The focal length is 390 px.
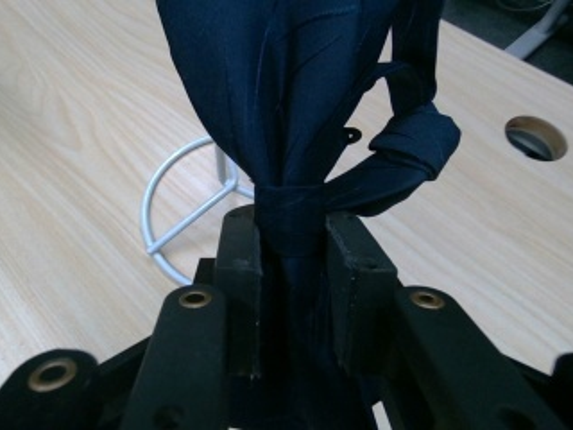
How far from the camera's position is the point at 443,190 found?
11.99 inches

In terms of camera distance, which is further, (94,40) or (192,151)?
(94,40)

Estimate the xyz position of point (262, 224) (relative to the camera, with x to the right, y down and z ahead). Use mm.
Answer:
(-6, 2, 96)

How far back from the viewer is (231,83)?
8.5 cm

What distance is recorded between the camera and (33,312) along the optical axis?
23.2 cm

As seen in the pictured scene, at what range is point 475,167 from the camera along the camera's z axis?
1.044 feet

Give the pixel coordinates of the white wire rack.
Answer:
(192, 219)

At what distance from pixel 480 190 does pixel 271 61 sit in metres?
0.269

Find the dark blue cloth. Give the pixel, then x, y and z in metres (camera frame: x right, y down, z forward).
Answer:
(296, 99), at (0.002, -0.026, 0.089)

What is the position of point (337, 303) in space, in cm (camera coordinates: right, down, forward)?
(1.1, 1.9, 8.6)

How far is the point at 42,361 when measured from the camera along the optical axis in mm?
58

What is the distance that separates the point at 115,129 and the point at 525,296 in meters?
0.323

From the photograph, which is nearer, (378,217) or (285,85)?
(285,85)

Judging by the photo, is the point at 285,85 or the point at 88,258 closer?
the point at 285,85

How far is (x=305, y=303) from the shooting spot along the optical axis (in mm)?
94

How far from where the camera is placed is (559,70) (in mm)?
1345

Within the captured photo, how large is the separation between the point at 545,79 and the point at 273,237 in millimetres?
391

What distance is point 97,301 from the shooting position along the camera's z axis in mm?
239

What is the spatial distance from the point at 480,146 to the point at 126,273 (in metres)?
0.291
